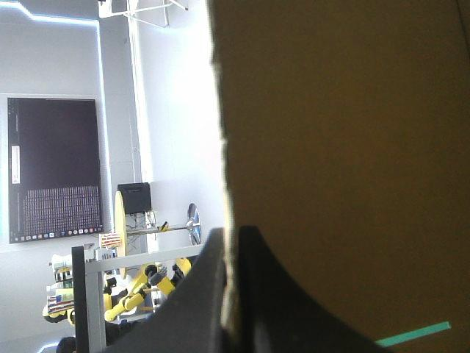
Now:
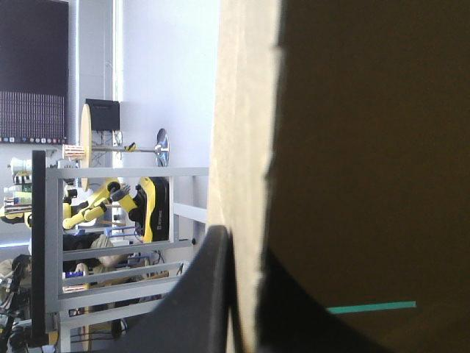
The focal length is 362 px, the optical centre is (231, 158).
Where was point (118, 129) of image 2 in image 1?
[150, 209]
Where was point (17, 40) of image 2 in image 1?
[52, 140]
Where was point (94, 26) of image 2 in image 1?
[120, 117]
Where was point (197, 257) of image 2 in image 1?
on the gripper
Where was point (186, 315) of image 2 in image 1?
on the gripper
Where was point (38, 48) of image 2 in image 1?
[71, 145]
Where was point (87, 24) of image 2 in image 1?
[113, 117]
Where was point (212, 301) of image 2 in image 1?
on the gripper
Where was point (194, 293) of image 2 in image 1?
on the gripper
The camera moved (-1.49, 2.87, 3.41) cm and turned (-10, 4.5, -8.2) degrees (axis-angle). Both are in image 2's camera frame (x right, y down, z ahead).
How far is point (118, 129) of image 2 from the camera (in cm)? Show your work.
In image 1: (150, 209)
Lens distortion: small
Without the rotation = (150, 209) rotated by (10, -4.5, 8.2) degrees = (118, 132)
Parallax in y = 132 - 129 = 3 px, too small to triangulate
Depth by eye: about 421.3 cm
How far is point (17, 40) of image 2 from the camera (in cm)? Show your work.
In image 1: (52, 140)
Lens distortion: small
Without the rotation = (52, 140) rotated by (10, -4.5, 8.2) degrees = (18, 44)
Parallax in y = 44 - 40 = 4 px, too small to triangulate
Depth by eye: about 386.0 cm
